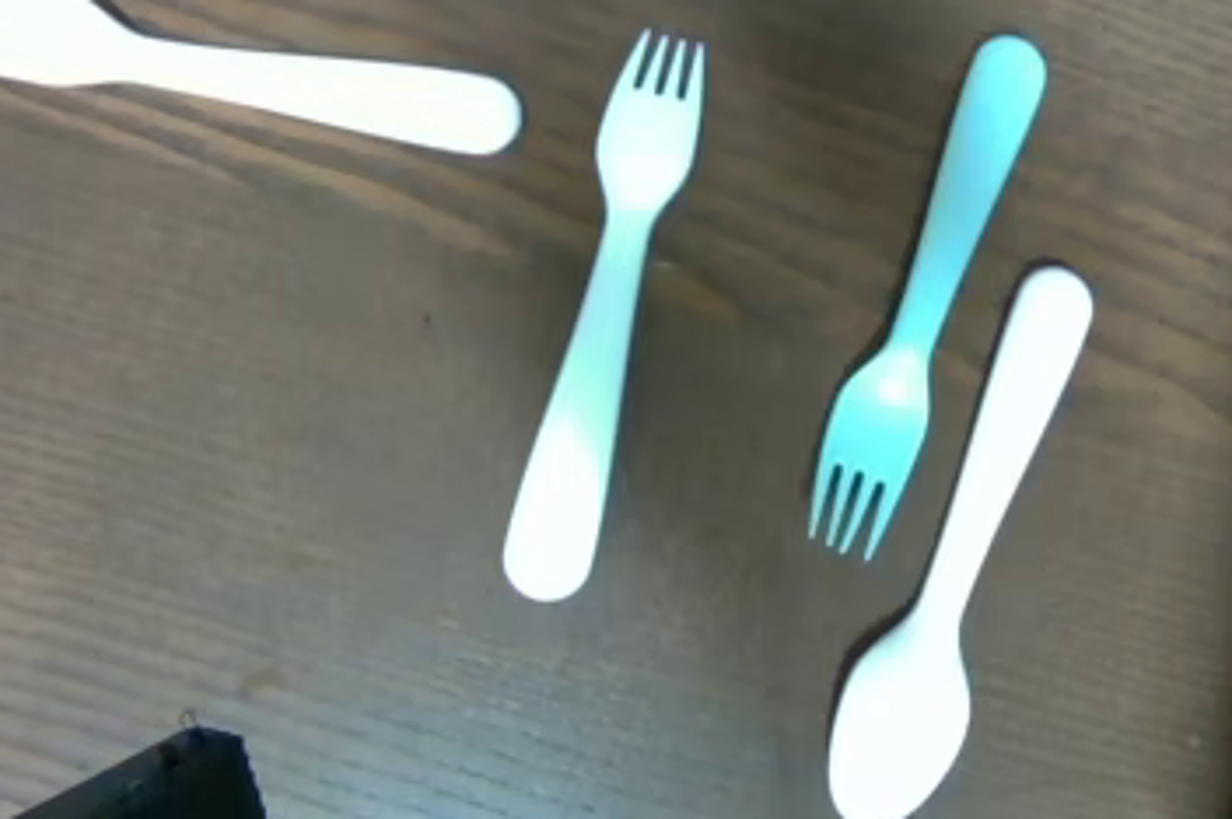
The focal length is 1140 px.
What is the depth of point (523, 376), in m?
0.30
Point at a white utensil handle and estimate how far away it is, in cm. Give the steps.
Position in the image: (1051, 320)
Edge pixels: (939, 623), (1067, 271)
Apparent size = √((1067 - 939)² + (623 - 271)²) = 375 px
Real size ≈ 10.5 cm
Distance from the camera = focal length · real size / apparent size = 1140 · 10.5 / 375 = 31.9 cm
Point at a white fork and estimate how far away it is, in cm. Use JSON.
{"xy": [40, 36], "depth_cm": 29.8}
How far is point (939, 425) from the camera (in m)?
0.31
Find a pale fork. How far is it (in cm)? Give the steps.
Position in the image: (645, 141)
Edge pixels: (541, 601), (671, 38)
Apparent size = √((671 - 541)² + (601 - 38)²) = 578 px
Real size ≈ 16.0 cm
Distance from the camera = focal length · real size / apparent size = 1140 · 16.0 / 578 = 31.6 cm
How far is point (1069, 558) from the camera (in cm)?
31.3
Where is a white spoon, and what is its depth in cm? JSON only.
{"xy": [901, 708], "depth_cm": 29.3}
